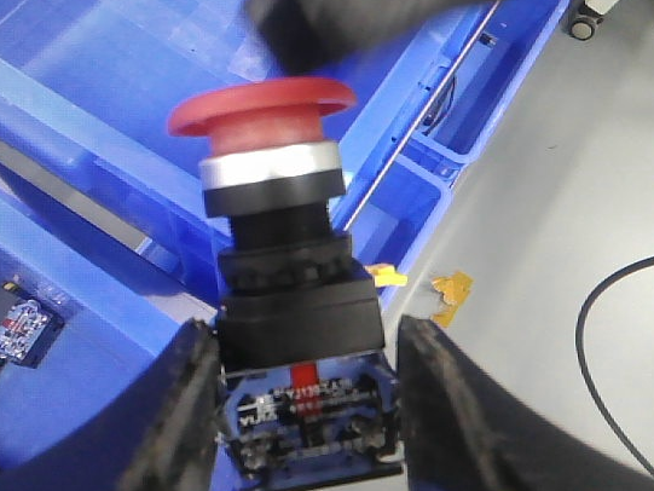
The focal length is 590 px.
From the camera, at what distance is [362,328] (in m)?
0.115

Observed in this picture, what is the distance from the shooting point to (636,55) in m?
1.538

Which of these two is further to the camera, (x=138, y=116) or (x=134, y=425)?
(x=138, y=116)

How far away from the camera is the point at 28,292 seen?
1.151ft

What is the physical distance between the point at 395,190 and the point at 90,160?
0.739 meters

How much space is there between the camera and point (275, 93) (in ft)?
0.360

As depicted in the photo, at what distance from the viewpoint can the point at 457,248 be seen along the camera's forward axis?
130.2 cm

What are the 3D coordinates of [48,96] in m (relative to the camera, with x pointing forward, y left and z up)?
(0.258, 0.123, 0.066)

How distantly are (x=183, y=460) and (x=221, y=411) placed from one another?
0.026 meters

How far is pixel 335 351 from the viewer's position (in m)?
0.115

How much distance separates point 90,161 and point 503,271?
1129mm

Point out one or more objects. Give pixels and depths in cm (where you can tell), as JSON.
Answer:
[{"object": "red mushroom-head button", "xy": [278, 289], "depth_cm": 11.6}, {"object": "black cable", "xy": [580, 339]}]

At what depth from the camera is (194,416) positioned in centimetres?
9.9

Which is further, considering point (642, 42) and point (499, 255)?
point (642, 42)

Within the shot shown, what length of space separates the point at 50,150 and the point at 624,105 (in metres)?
1.503

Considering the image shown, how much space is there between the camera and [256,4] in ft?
0.441

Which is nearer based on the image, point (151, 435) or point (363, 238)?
point (151, 435)

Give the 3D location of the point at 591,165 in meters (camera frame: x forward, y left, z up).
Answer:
(1.402, -0.612, 0.187)
